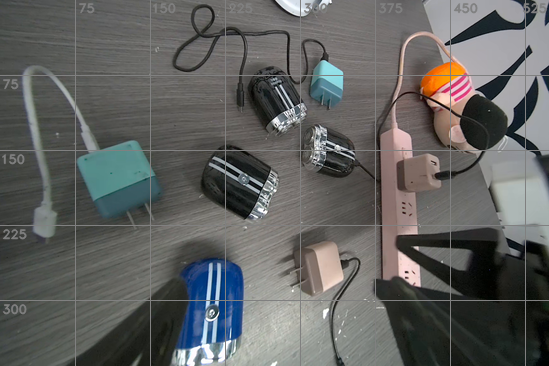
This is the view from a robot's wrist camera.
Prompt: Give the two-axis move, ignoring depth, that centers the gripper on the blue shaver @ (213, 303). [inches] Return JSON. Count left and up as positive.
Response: {"left_in": 2.1, "up_in": -2.6}

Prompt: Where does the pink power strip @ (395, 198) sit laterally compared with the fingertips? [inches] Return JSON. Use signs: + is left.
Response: {"left_in": -6.3}

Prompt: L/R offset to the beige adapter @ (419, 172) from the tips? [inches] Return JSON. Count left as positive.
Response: {"left_in": -7.1}

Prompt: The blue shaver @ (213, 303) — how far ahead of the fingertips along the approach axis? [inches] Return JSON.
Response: {"result_in": 1.5}

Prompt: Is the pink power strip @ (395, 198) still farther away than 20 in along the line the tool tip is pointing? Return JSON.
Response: {"result": false}

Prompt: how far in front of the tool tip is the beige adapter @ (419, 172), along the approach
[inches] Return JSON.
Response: {"result_in": 7.3}

